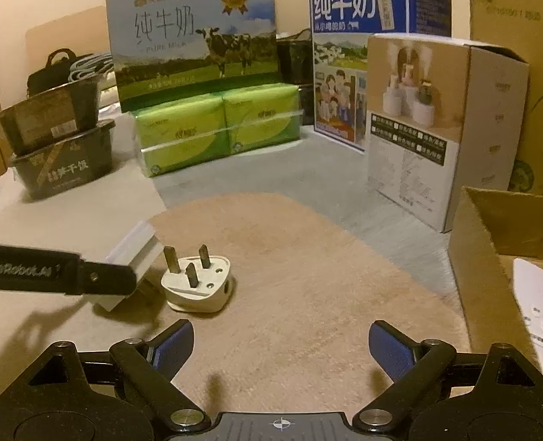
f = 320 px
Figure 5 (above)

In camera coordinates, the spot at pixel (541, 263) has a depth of twenty-two centimetres.
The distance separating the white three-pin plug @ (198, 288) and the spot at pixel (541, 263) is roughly thirty centimetres.
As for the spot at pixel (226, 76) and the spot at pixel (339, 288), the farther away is the spot at pixel (226, 76).
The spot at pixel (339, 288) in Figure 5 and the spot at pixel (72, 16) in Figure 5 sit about one hundred sixty-four centimetres from each other.
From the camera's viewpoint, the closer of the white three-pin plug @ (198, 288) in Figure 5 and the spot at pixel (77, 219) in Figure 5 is the white three-pin plug @ (198, 288) in Figure 5.
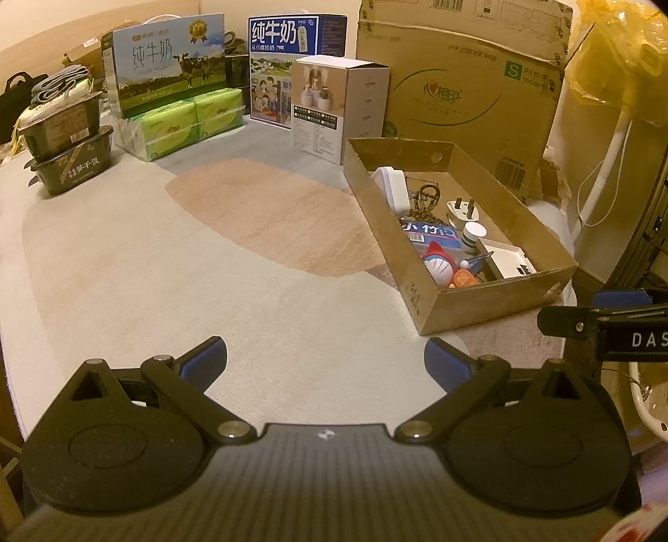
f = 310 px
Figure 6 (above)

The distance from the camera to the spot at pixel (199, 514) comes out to four centimetres.
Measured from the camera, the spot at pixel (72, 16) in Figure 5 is one hundred six centimetres away.
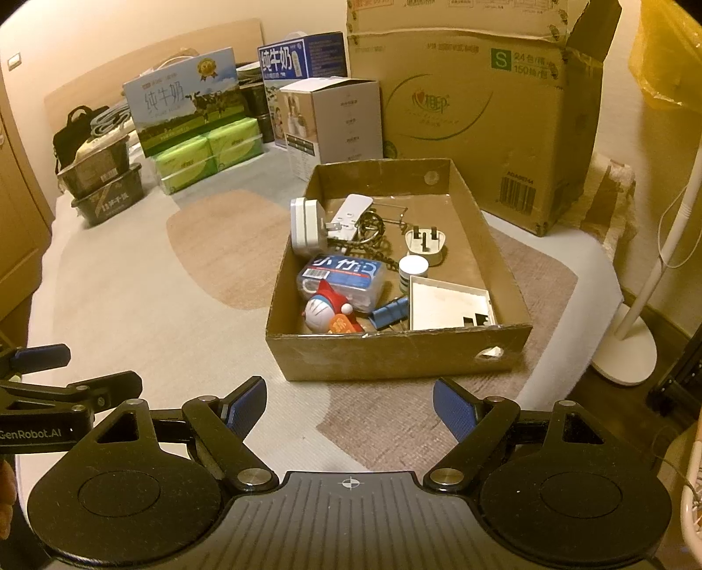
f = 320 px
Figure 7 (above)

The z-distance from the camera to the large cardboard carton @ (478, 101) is thirty-five centimetres.
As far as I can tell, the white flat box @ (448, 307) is thirty-two centimetres from the camera.
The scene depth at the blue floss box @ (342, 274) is thirty-three centimetres.
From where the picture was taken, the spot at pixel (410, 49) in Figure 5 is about twenty-five centimetres away.
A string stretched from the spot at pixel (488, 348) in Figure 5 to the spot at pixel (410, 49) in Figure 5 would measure twenty-five centimetres.
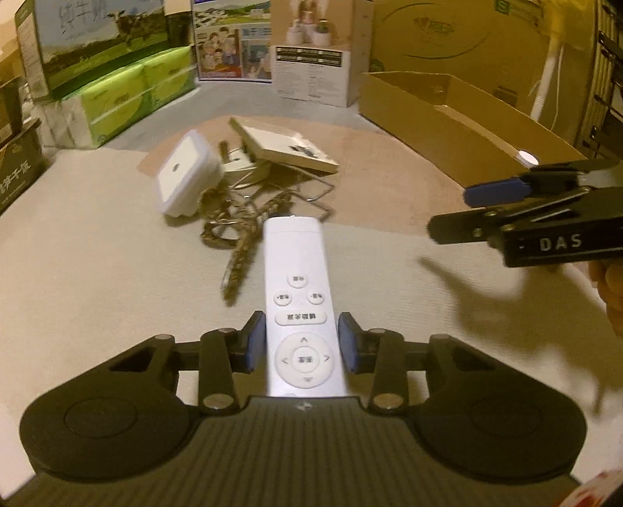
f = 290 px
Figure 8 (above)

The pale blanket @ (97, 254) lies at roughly twenty centimetres from the camera.
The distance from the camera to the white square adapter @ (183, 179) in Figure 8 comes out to twenty-one centimetres.
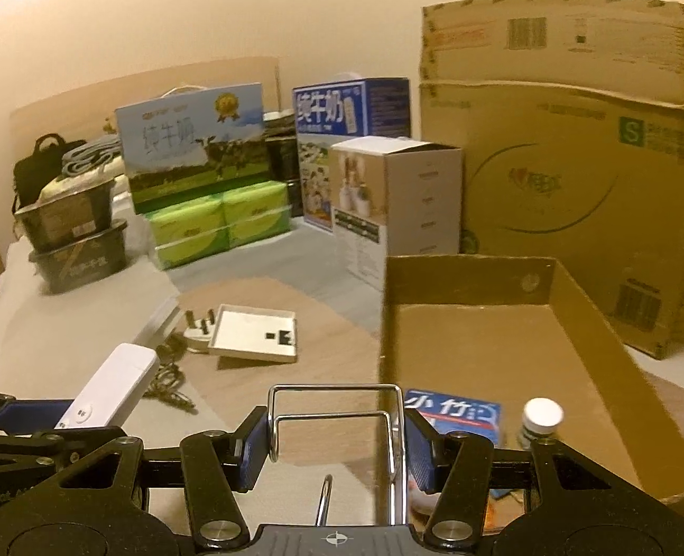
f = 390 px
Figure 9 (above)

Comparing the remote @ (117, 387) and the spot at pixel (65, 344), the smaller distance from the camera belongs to the remote @ (117, 387).
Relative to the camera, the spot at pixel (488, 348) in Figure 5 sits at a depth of fourteen centimetres.
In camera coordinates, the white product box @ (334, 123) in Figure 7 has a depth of forty-seven centimetres.
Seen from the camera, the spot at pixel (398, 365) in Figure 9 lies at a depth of thirty-seven centimetres.
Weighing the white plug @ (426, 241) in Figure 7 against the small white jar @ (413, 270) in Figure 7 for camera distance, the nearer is the small white jar.
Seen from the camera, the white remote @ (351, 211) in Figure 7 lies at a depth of forty-five centimetres.
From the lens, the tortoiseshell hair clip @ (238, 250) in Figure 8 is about nineteen centimetres away.
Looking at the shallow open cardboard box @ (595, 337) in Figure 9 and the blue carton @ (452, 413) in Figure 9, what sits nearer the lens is the blue carton.
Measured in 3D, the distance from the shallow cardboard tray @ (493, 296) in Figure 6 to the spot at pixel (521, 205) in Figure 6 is nineteen centimetres.
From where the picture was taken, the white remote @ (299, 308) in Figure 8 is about fifteen centimetres away.
